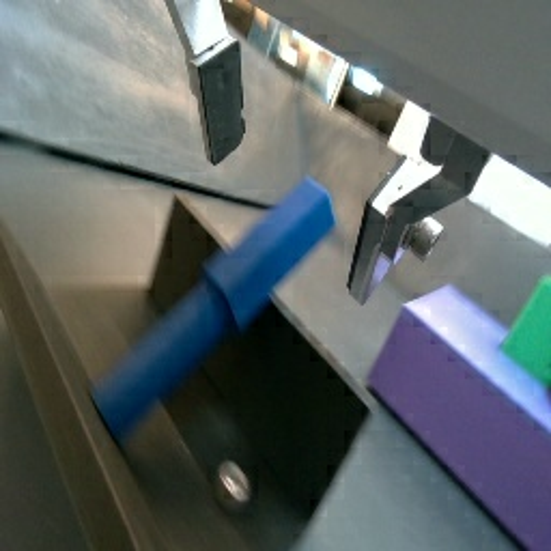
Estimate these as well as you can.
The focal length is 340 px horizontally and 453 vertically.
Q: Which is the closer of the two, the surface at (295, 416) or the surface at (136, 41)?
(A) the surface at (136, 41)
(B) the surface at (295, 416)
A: B
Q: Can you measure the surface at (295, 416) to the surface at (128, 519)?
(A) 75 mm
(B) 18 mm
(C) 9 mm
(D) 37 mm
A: A
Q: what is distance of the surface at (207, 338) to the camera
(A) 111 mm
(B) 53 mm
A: A
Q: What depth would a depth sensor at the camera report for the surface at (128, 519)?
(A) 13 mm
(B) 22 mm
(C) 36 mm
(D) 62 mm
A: D
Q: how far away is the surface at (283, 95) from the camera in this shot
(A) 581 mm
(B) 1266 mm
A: A
